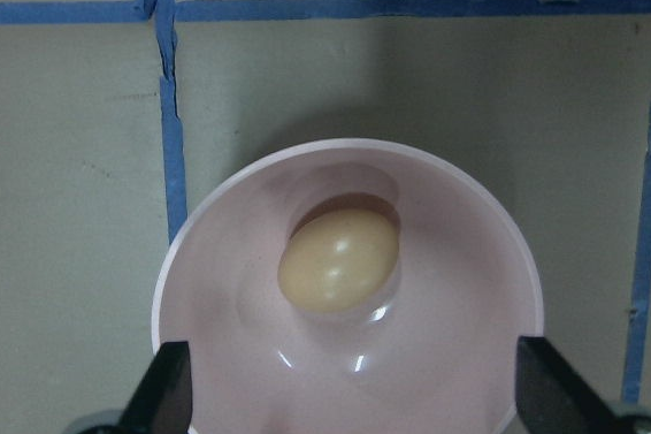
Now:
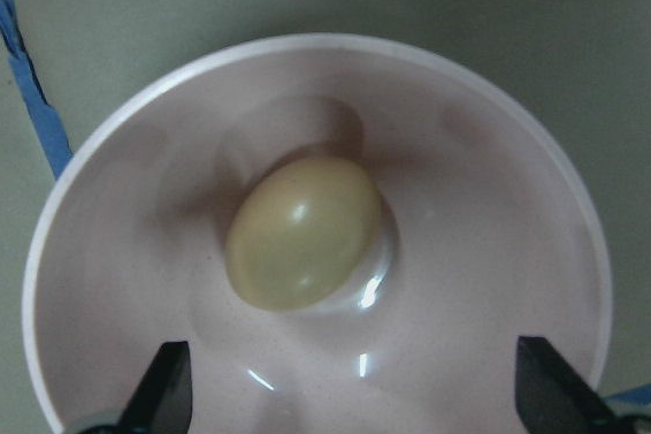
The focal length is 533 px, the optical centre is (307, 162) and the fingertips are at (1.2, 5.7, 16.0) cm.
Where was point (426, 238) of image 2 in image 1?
[421, 287]
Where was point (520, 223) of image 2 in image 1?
[490, 294]
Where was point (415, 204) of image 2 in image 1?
[420, 260]
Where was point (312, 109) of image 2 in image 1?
[367, 175]
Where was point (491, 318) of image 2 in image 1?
[452, 355]
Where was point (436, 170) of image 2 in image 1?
[442, 241]
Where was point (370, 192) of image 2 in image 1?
[395, 245]
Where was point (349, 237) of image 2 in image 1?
[371, 273]
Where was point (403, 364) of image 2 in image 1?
[379, 372]
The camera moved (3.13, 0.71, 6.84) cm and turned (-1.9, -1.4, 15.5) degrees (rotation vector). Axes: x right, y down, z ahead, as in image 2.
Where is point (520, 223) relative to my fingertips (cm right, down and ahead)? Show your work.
In image 1: (490, 294)
Lens distortion: small, but there's too little parallax to triangulate reliably
Depth by eye ≈ 15.7 cm
Right of the camera = (x - centre x) · depth / focal length = (520 - 307) · 15.7 / 533 = 6.3 cm
Down from the camera = (y - centre y) · depth / focal length = (223 - 162) · 15.7 / 533 = 1.8 cm
From the fingertips = (right, down, depth) - fingertips = (6.3, 1.8, 15.7) - (1.2, 5.7, 16.0) = (5.1, -3.9, -0.3) cm
Would closing now pinch that exact spot? no
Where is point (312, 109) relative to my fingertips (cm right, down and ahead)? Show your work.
In image 1: (367, 175)
Lens distortion: small
With the camera's turn undone = (367, 175) rotated by (1.9, 1.4, -15.5) degrees = (379, 139)
Disparity in x = 379 - 312 = 67 px
Pixels from centre = 379 - 307 = 72 px
Depth = (focal length · move right - pixels from centre · move ahead) / disparity = (533 · 3.13 - 72 · 6.84) / 67 = (1668.29 - 492.48) / 67 = 1175.81 / 67 = 17.5 cm
Right of the camera = (x - centre x) · depth / focal length = (312 - 307) · 17.5 / 533 = 0.2 cm
Down from the camera = (y - centre y) · depth / focal length = (109 - 162) · 17.5 / 533 = -1.7 cm
From the fingertips = (right, down, depth) - fingertips = (0.2, -1.7, 17.5) - (1.2, 5.7, 16.0) = (-1.0, -7.4, 1.5) cm
Would closing now pinch that exact spot? no
